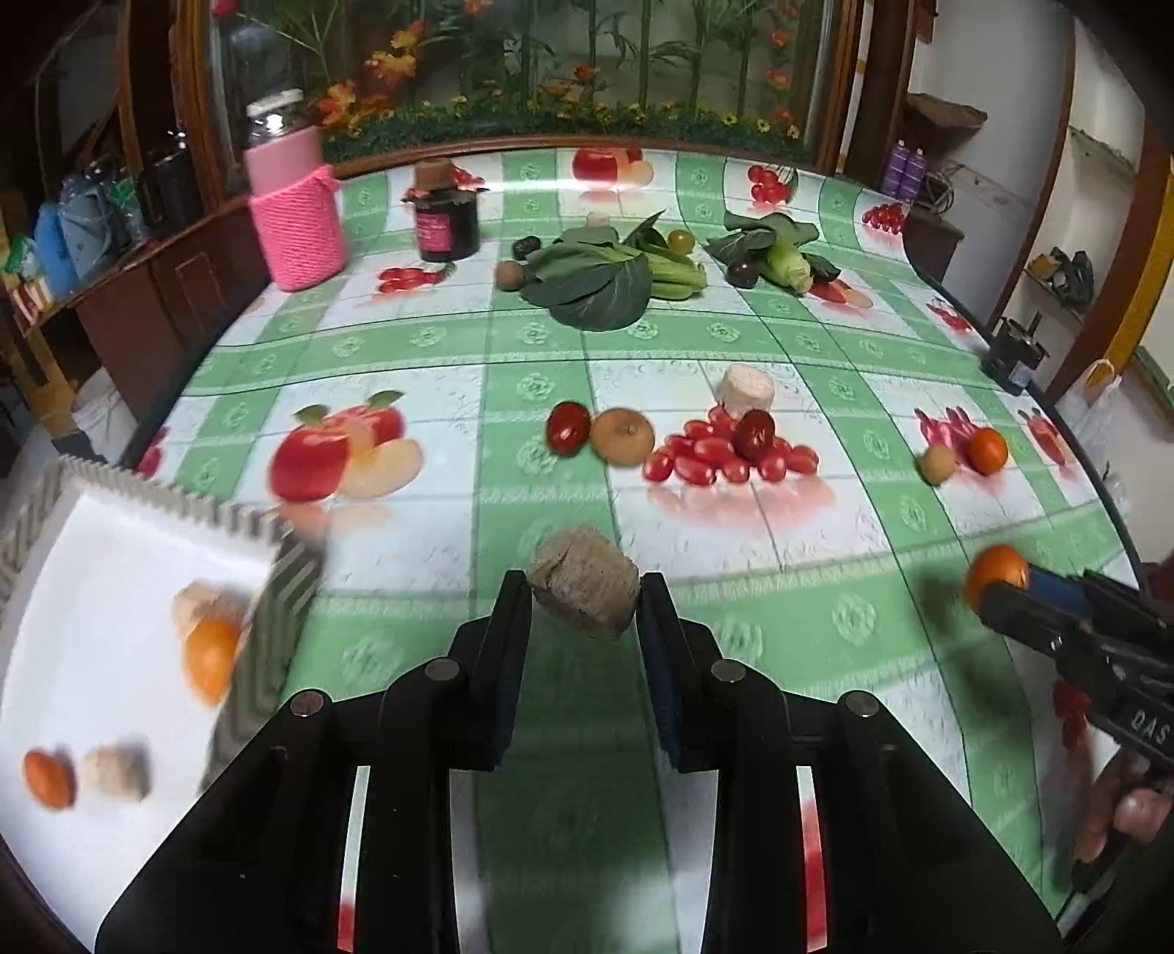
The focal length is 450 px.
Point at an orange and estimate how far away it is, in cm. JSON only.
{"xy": [210, 647], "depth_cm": 10.6}
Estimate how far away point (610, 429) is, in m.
0.191
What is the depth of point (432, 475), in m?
0.200
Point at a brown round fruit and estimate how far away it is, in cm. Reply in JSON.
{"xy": [621, 435], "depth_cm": 18.9}
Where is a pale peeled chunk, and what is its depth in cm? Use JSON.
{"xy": [748, 389], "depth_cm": 22.0}
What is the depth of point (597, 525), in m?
0.187
